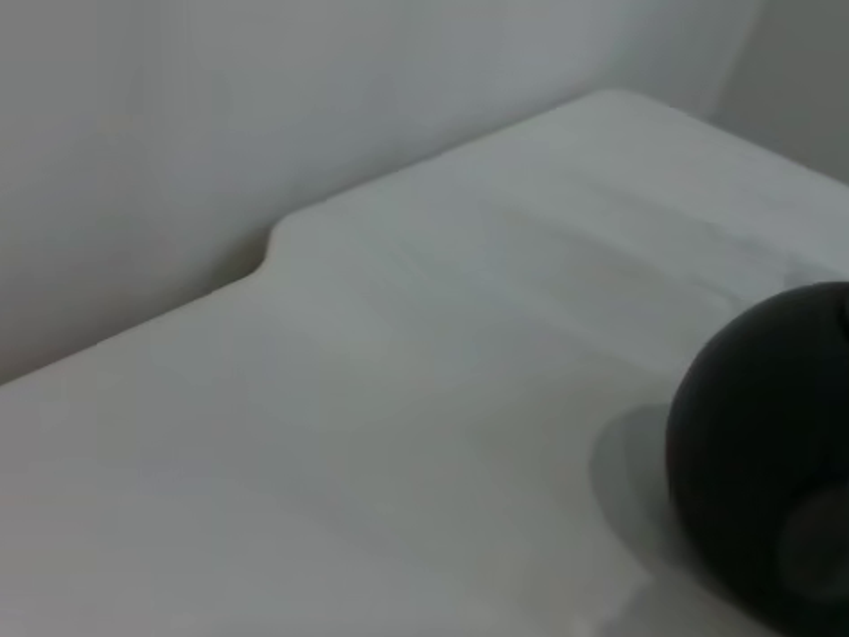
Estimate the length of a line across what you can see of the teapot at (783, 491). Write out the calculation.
True size ≈ 10.7 cm
Opposite edges: (783, 293), (783, 634)
Size in the image = 634 - 293 = 341 px
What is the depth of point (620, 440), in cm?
41.3
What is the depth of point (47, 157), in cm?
35.2
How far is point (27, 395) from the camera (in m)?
0.368
